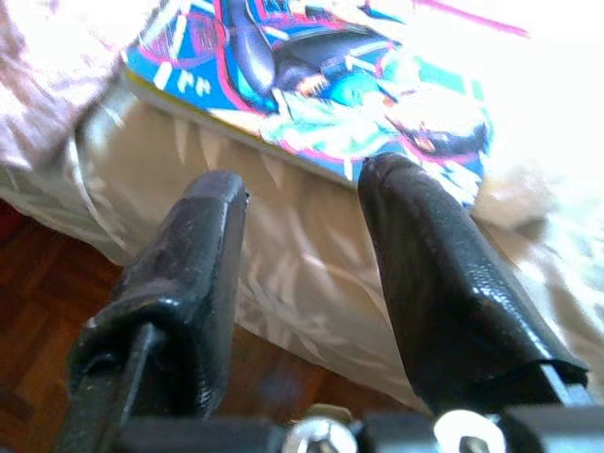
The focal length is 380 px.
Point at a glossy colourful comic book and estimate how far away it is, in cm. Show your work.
Location: (319, 79)
Opposite edges: (134, 46), (487, 112)
Size in pixels = √((487 - 134)² + (112 - 46)²) = 359 px
True size ≈ 20.7 cm
Depth = focal length · true size / size in pixels = 380 · 20.7 / 359 = 21.9 cm
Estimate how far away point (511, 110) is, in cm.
20.6
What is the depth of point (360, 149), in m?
0.199
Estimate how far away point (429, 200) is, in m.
0.070
